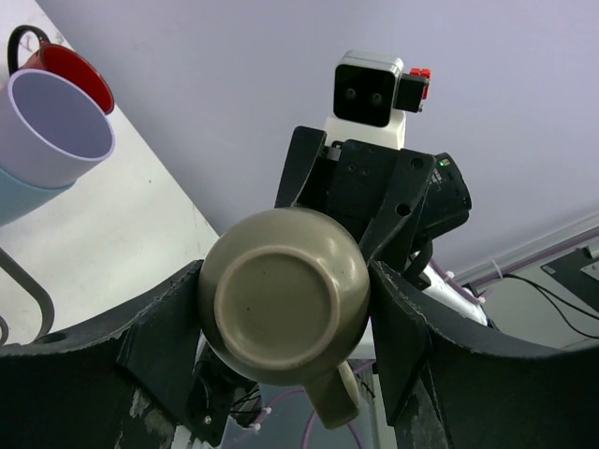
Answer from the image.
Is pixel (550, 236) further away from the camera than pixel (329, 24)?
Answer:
yes
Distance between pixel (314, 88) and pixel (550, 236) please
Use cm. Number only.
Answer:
54.2
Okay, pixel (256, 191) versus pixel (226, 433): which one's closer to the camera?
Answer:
pixel (226, 433)
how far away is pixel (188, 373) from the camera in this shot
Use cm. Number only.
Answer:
12.6
